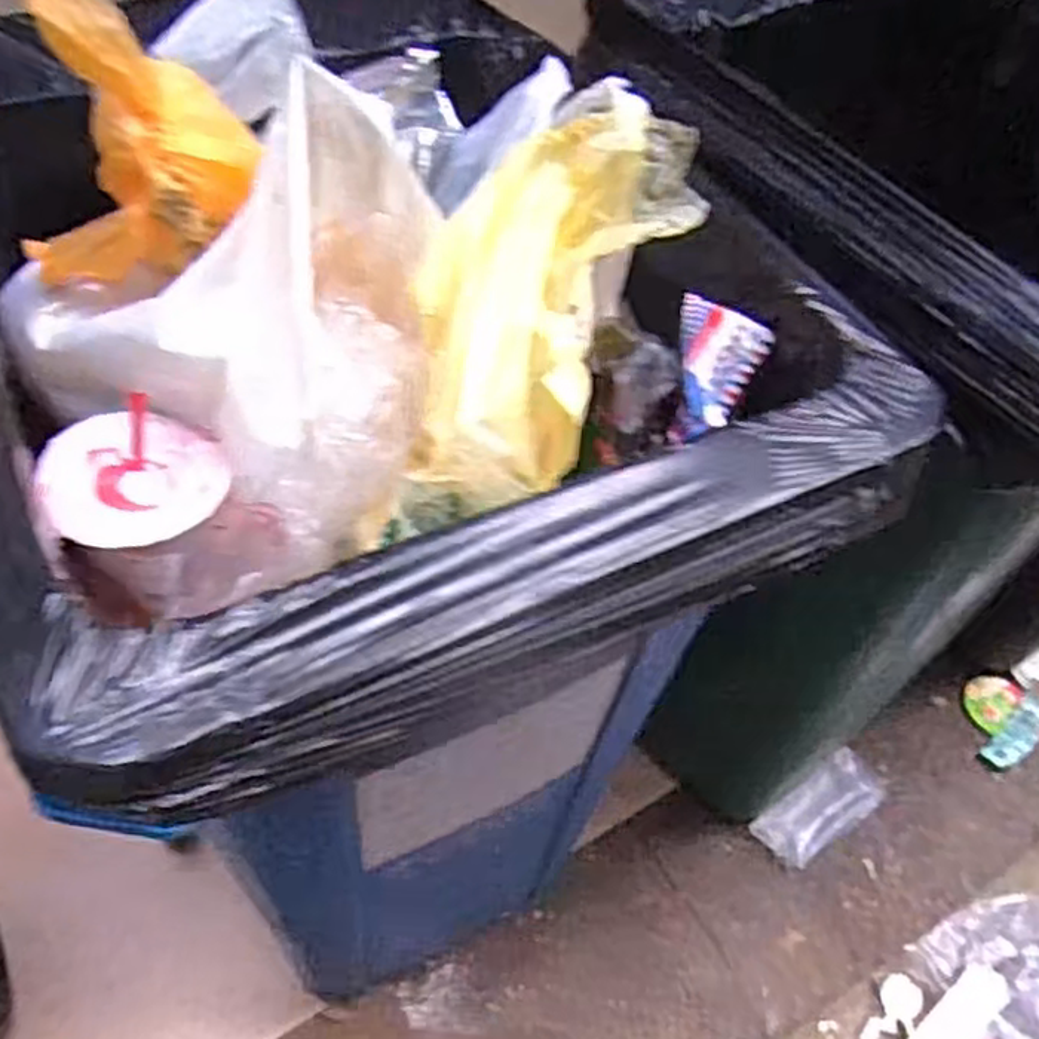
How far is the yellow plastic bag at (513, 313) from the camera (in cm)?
50.4
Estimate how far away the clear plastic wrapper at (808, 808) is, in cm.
122.2
